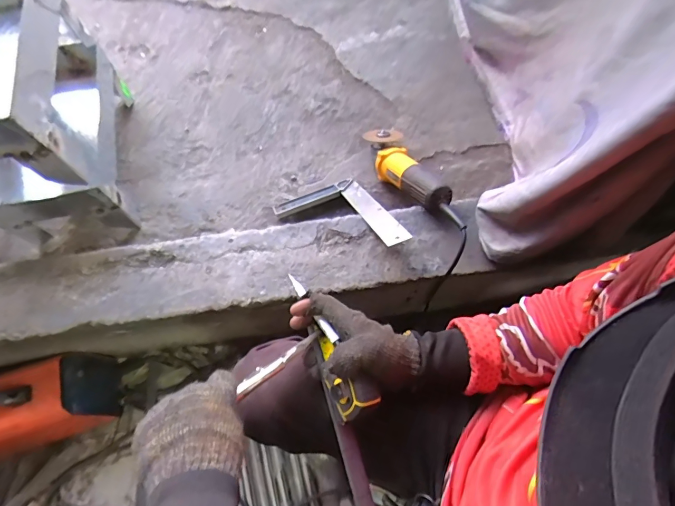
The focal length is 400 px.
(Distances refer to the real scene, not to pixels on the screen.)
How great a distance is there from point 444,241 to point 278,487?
0.671 metres

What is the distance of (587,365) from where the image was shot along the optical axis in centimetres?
17.4

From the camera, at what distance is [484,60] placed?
37.45 inches

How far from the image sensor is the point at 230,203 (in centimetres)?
88.4

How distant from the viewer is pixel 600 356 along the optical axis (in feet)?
0.569

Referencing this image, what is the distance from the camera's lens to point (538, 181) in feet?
1.611

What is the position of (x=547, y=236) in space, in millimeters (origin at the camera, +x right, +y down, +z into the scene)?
(293, -23, 563)

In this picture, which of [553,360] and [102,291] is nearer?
[553,360]

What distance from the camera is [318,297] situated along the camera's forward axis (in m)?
0.495

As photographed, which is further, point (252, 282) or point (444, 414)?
point (252, 282)

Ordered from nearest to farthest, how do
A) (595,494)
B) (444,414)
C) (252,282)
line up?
(595,494), (444,414), (252,282)

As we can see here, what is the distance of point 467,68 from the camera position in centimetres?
99.2

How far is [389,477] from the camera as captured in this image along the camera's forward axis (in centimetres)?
51.0

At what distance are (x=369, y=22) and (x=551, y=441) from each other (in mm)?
1130

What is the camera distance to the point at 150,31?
1.067m

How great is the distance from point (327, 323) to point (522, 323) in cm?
22.1

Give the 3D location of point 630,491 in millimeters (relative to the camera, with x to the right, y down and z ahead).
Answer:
(96, 78, 132)

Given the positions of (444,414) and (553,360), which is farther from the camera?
(444,414)

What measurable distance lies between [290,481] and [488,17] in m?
1.141

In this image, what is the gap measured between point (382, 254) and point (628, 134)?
42.1 centimetres

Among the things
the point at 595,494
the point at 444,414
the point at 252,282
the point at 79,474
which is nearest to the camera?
the point at 595,494

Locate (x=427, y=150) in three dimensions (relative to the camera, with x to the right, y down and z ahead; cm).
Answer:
(20.5, -23.4, 92.0)

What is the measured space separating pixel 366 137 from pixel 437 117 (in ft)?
0.583
